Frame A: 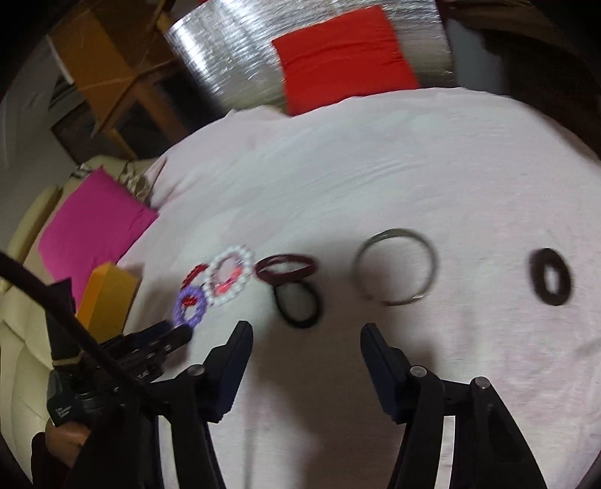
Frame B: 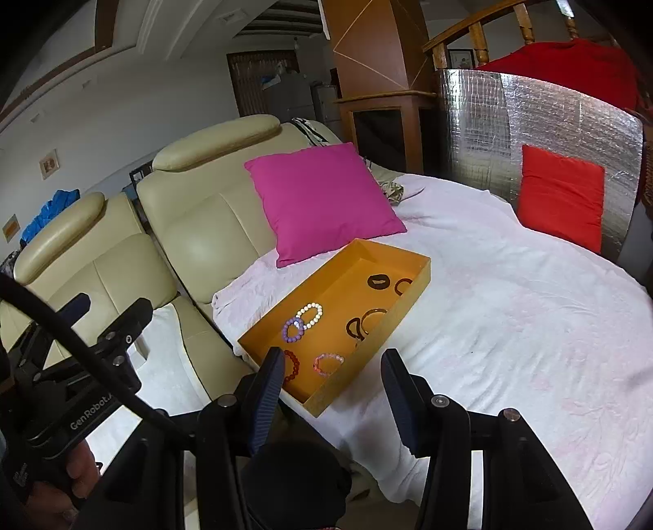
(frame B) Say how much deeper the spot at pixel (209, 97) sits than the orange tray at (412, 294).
246.2 cm
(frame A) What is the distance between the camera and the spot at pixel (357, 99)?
39.1 cm
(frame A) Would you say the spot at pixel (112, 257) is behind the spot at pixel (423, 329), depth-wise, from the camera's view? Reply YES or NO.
YES
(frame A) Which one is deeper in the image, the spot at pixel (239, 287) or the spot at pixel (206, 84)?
the spot at pixel (206, 84)
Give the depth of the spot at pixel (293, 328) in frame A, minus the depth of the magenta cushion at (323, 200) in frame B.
-50.2 cm
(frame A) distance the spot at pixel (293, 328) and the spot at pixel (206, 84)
107.6 cm
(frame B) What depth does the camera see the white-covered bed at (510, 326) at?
38.7 cm
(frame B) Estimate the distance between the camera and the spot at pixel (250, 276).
68.9 cm
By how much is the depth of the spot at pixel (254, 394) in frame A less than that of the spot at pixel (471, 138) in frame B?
73.3 cm
